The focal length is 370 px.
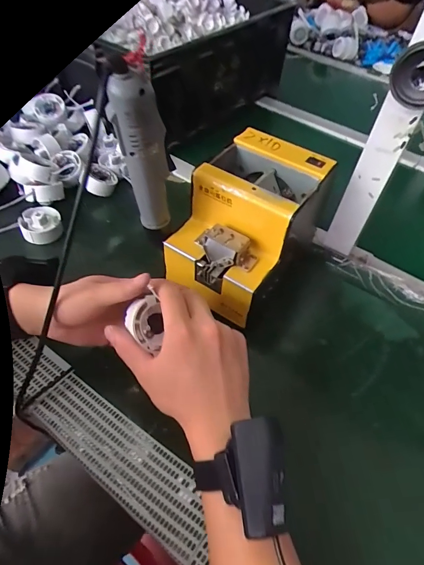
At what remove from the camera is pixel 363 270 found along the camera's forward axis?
19.87 inches

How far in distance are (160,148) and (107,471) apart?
0.30 metres

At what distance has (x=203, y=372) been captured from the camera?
303 millimetres

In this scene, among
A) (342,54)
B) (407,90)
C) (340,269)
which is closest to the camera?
(407,90)

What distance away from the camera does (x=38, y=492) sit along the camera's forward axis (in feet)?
1.55

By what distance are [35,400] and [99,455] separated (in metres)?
0.09

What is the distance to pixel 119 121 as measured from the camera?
0.995 ft

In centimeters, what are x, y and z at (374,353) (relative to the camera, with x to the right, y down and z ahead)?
(19.6, 8.5, 44.9)

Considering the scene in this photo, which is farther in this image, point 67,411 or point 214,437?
point 67,411

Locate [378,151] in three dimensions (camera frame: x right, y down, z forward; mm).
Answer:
(182, -143, 407)

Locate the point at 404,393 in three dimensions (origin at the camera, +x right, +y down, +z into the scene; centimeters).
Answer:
(21.6, 12.5, 41.7)

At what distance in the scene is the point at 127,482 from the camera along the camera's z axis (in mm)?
336

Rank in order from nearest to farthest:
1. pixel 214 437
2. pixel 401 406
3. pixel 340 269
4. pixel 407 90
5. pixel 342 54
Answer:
1. pixel 214 437
2. pixel 407 90
3. pixel 401 406
4. pixel 340 269
5. pixel 342 54

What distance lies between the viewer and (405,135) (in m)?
0.39

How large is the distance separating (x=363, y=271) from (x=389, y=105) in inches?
8.21

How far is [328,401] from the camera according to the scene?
41.3 cm

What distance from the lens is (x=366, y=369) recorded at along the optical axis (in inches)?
17.11

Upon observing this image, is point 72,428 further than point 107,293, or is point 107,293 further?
point 72,428

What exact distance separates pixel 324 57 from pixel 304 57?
0.197ft

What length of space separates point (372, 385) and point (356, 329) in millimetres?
73

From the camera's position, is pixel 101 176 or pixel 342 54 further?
pixel 342 54

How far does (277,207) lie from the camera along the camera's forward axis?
37.3 centimetres

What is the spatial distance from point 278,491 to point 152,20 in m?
0.81
